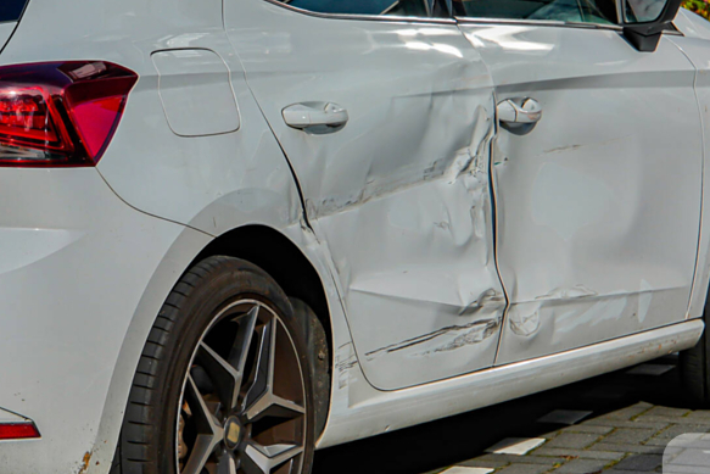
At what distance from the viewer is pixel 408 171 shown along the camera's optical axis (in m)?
6.48

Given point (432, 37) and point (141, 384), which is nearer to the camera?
point (141, 384)

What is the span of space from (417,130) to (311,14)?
42cm

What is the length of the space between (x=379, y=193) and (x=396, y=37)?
458 mm

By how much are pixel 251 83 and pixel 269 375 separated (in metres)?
0.67

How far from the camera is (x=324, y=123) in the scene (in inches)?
241

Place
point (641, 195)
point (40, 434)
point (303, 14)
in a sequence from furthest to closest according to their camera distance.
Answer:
point (641, 195) > point (303, 14) > point (40, 434)

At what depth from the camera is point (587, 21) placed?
7694mm

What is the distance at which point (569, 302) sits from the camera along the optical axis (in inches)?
289

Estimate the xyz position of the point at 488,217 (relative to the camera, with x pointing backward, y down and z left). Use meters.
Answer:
(-6.83, -0.05, -0.34)

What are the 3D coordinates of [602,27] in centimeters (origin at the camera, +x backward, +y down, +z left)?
(-771, -61, -72)

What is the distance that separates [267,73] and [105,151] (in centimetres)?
77

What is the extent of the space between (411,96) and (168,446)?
1.31 m

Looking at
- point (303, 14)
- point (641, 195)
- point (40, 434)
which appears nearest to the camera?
point (40, 434)

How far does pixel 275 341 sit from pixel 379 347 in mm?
467

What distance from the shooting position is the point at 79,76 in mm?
5290

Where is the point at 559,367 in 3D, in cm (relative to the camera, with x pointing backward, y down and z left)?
(-741, 36, -57)

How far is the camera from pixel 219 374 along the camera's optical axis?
5.85m

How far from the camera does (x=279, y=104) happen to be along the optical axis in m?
5.95

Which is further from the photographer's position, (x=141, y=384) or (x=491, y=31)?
(x=491, y=31)

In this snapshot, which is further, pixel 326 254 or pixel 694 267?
pixel 694 267

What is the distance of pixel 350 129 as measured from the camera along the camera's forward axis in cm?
622

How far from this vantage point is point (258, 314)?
5.95 meters
